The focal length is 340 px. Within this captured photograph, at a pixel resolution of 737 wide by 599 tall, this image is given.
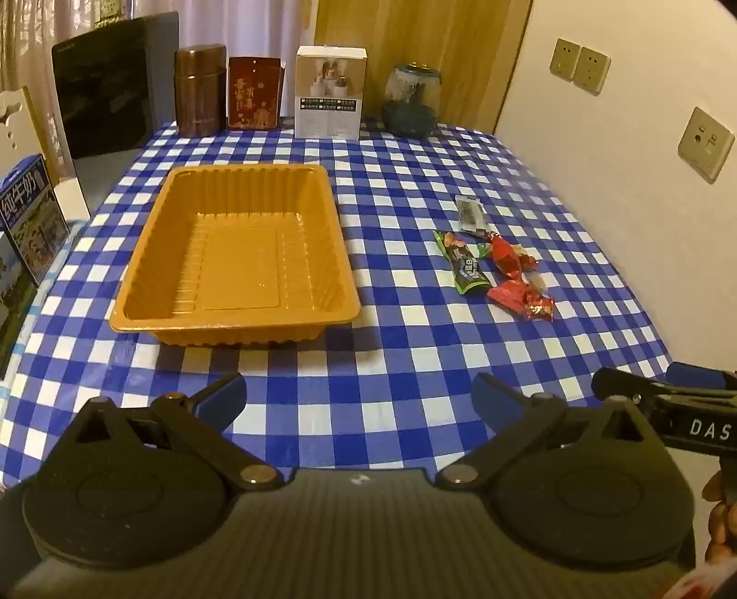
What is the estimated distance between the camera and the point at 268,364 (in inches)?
11.96

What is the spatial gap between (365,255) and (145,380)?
0.947ft

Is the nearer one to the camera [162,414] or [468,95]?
[162,414]

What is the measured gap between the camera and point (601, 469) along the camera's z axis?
47mm

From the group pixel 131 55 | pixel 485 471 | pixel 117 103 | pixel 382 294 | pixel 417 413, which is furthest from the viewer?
pixel 117 103

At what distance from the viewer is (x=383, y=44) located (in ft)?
2.060

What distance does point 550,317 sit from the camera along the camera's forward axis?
37.9 centimetres

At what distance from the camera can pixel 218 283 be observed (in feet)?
1.186

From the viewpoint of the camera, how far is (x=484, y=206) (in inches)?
21.69

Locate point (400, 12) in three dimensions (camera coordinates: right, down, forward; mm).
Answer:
(93, -618, 571)

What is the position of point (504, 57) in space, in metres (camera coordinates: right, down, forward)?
(0.372, -0.594, 0.666)

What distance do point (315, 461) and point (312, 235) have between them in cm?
26.3

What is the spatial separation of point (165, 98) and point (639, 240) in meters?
1.205

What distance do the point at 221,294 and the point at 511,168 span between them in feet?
2.185

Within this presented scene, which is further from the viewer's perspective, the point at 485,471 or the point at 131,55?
the point at 131,55

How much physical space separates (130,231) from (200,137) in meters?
0.326

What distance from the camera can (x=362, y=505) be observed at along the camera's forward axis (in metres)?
0.050

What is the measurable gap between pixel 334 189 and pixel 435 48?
481 mm

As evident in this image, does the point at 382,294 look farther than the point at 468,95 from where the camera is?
No

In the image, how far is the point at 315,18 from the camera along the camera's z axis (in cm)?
56.5

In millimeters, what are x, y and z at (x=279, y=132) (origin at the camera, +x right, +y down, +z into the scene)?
(-167, -334, 658)

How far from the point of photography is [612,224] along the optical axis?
0.491 metres

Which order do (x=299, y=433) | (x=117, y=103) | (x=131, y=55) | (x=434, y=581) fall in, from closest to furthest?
(x=434, y=581) → (x=299, y=433) → (x=131, y=55) → (x=117, y=103)
